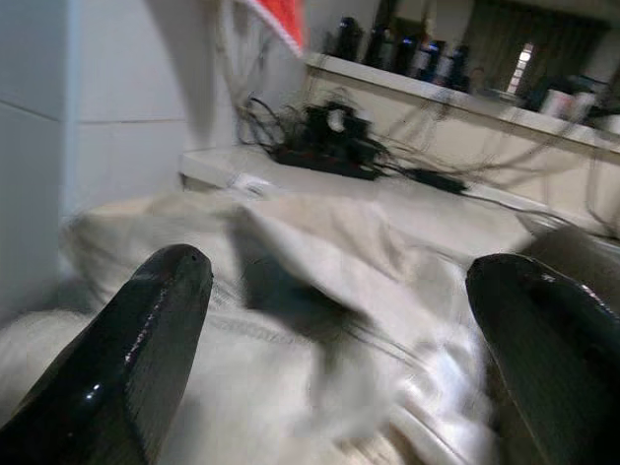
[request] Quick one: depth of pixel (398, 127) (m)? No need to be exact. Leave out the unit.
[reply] 0.99
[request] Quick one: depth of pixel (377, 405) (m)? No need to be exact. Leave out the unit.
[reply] 0.18
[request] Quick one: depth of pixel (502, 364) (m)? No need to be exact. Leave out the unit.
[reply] 0.09
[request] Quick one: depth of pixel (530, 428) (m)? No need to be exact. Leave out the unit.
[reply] 0.08
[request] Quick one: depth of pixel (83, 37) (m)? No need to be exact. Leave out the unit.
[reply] 0.39
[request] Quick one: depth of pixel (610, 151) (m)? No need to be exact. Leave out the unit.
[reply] 0.87
